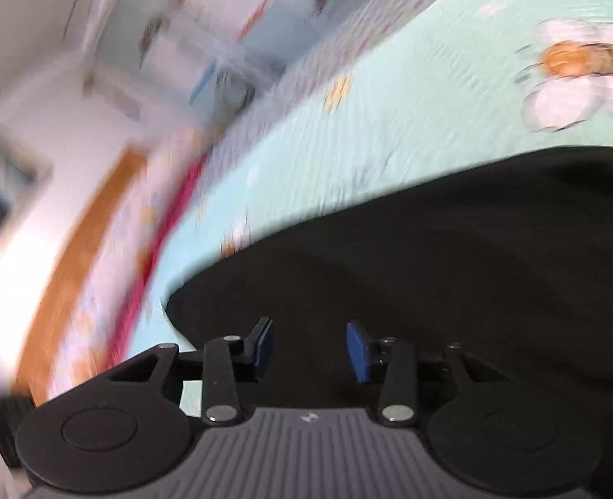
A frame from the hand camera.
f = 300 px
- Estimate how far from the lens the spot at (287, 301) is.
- around 27.0 cm
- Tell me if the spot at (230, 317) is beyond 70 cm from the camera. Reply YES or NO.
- NO
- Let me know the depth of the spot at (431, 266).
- around 16.8 cm
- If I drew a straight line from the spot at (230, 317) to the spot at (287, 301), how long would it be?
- around 11.4 cm
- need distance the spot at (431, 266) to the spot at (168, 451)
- around 16.3 cm
